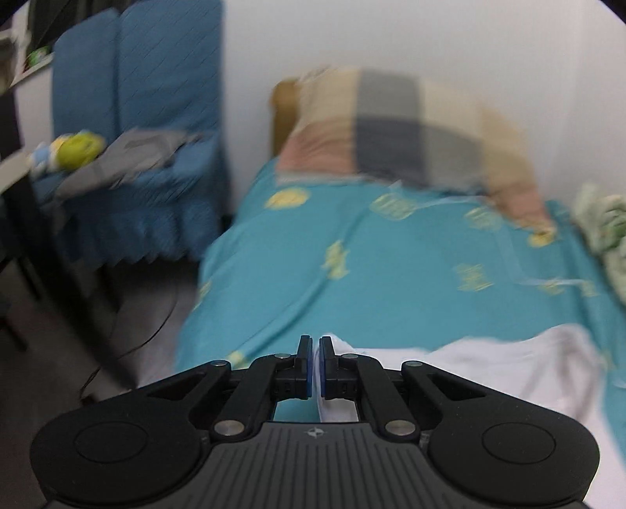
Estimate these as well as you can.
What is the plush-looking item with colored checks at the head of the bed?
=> It is a pillow.
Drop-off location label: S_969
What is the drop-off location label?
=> The drop-off location label is S_969.
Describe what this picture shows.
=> A black gripper is in front of a bed with a teal sheet and a white cloth on it, with a blue-covered chair in the background.
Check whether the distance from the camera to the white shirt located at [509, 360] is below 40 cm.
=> Yes
